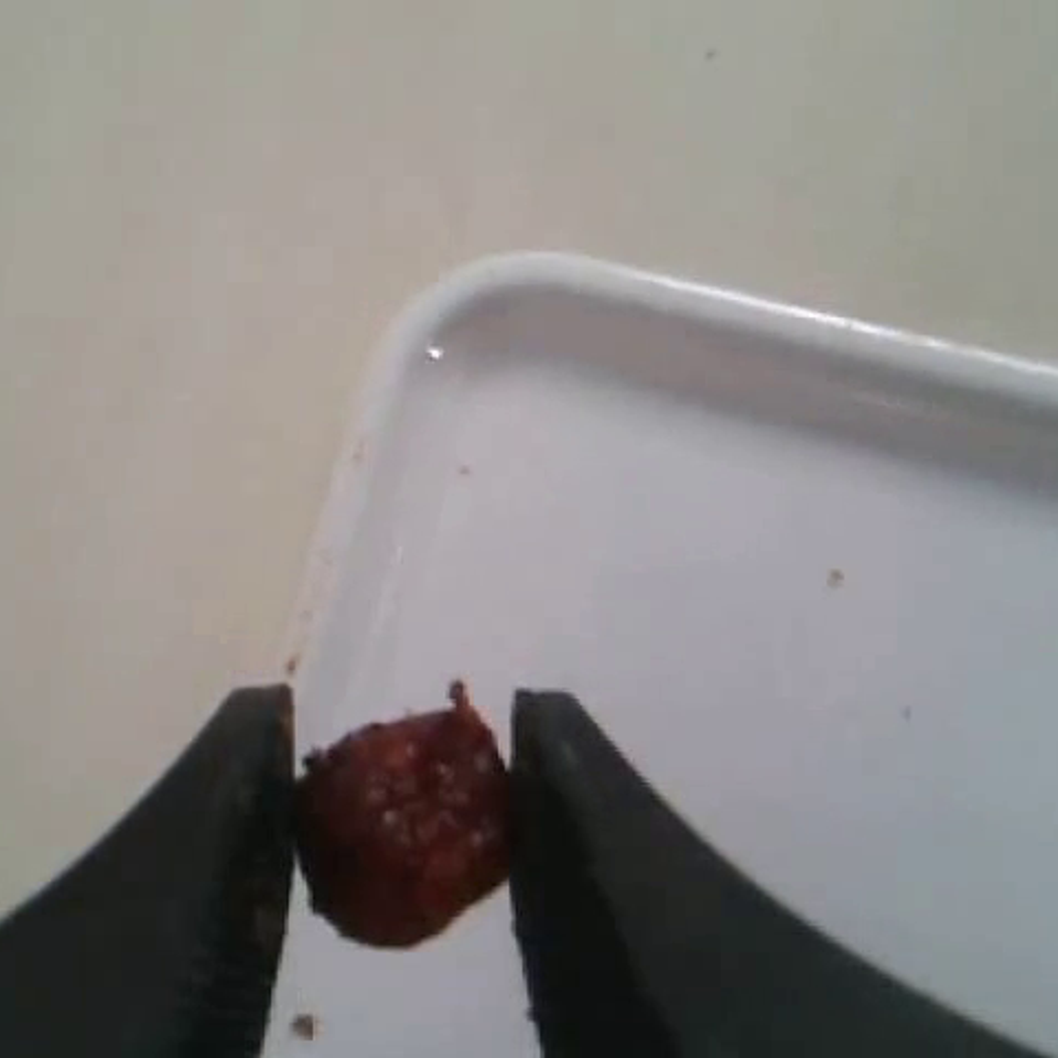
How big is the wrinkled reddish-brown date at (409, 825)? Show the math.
Actual span ≈ 2.3 cm
Edges: (304, 876), (505, 780)
Apparent span = √((505 - 304)² + (876 - 780)²) = 223 px
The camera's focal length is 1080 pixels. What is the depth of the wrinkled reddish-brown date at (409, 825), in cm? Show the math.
Distance = focal length · actual span / apparent span = 1080 · 2.3 / 223 = 11.1 cm
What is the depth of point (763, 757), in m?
0.185
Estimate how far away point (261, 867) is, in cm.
9.7
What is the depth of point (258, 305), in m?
0.221
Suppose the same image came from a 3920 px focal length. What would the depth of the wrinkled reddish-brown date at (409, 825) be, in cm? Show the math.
Distance = focal length · actual span / apparent span = 3920 · 2.3 / 223 = 40.4 cm
